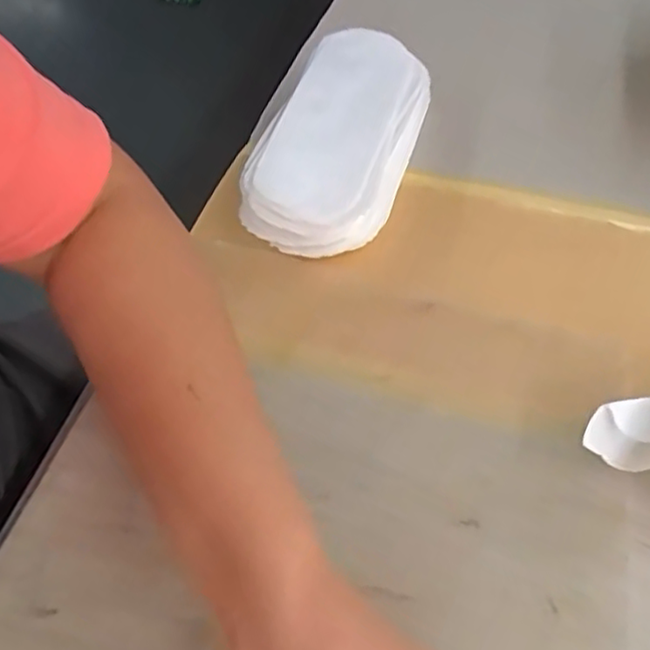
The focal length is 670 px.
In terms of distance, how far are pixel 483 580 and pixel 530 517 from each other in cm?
4.0

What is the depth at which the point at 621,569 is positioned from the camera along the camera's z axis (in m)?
0.32

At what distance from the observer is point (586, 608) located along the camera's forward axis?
1.011ft

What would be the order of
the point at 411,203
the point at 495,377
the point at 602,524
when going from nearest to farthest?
the point at 602,524 < the point at 495,377 < the point at 411,203

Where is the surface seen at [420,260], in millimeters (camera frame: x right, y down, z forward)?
(62, -42, 433)

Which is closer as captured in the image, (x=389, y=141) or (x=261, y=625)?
(x=261, y=625)

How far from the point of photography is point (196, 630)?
30.2cm

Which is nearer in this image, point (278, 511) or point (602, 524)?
point (278, 511)

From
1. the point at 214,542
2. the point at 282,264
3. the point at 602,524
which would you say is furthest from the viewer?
the point at 282,264

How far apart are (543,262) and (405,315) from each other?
0.10 metres

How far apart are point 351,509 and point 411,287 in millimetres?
144

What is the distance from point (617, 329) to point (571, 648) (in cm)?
18.2

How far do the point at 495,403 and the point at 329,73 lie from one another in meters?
0.26

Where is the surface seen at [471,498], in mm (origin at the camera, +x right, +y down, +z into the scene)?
(74, 87, 338)

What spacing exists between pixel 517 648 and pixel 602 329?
7.41 inches

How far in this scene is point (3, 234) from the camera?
292 mm

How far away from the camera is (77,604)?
311 millimetres

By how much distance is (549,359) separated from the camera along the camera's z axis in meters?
0.38

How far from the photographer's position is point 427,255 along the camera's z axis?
437 mm

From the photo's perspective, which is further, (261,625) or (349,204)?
(349,204)

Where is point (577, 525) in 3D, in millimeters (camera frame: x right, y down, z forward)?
(124, 99, 331)

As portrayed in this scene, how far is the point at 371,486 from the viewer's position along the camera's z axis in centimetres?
34.5

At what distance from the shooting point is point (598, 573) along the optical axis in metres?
0.32
